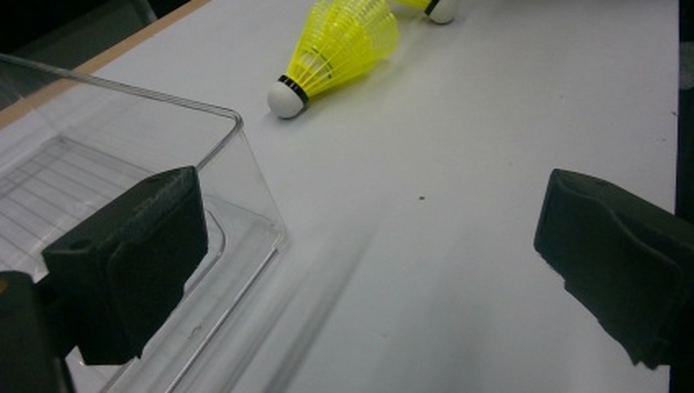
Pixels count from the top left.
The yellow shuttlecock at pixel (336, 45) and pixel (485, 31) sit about 150 mm from each other.
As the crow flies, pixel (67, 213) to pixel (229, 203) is 160 mm.
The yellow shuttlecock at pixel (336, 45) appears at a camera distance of 254 mm.
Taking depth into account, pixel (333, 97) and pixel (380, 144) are 73 mm apart.
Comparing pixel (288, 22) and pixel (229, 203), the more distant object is pixel (288, 22).
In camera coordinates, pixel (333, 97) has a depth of 280 mm.
